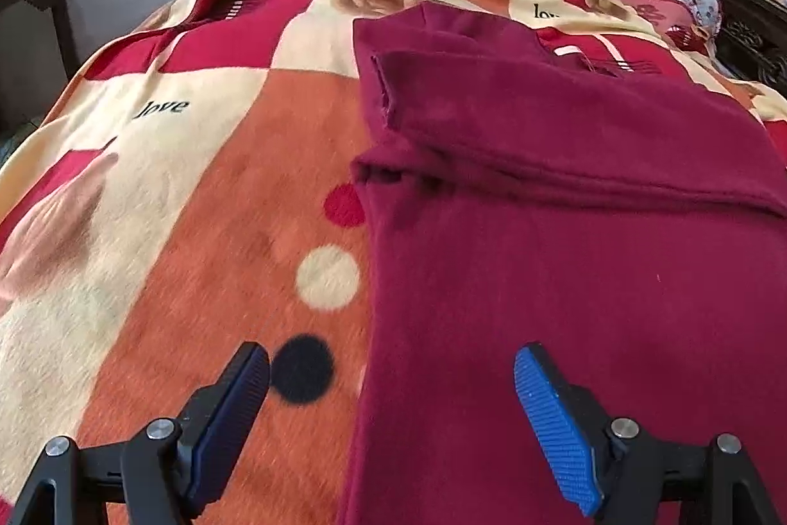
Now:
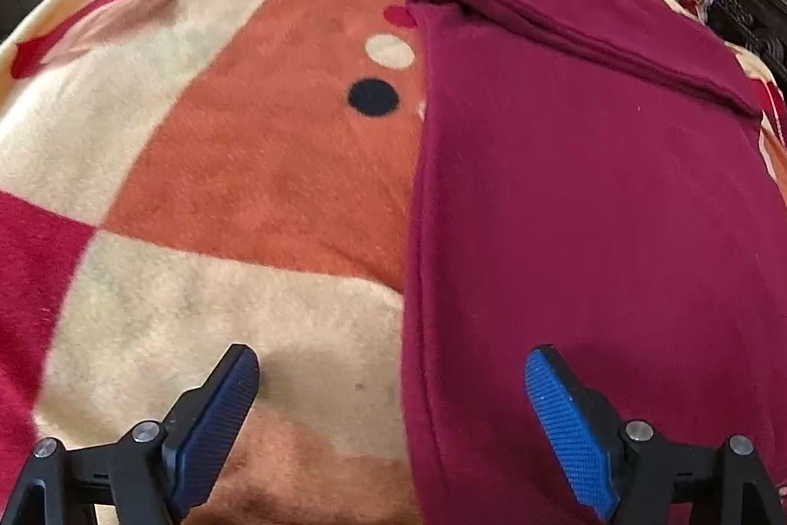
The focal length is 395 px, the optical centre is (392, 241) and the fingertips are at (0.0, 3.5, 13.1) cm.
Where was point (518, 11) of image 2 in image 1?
[496, 168]
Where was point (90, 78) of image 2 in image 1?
[13, 350]
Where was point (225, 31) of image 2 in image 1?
[135, 275]
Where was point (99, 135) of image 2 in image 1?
[32, 426]
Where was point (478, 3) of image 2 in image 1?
[441, 171]
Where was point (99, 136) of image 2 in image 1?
[32, 428]
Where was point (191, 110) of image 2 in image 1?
[105, 404]
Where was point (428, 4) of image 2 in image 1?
[379, 184]
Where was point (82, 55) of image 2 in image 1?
[5, 310]
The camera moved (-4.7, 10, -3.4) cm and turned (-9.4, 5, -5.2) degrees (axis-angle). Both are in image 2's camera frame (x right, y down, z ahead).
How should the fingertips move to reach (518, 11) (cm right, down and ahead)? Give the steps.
In image 1: (496, 168)
Lens distortion: too large to triangulate
Depth by eye ~ 25.0 cm
Right of the camera ~ 9.5 cm
Down from the camera ~ -17.3 cm
Offset = (right, down, depth) - fingertips = (9.5, -17.3, 25.0) - (0.0, 3.5, 13.1) = (9.5, -20.8, 11.9) cm
Is that point where the fingertips would close? no
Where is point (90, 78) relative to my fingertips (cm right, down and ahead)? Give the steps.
In image 1: (13, 350)
Lens distortion: too large to triangulate
Depth by eye ~ 14.5 cm
Right of the camera ~ -15.5 cm
Down from the camera ~ -8.4 cm
Offset = (right, down, depth) - fingertips = (-15.5, -8.4, 14.5) - (0.0, 3.5, 13.1) = (-15.5, -11.9, 1.4) cm
Is that point where the fingertips would close? no
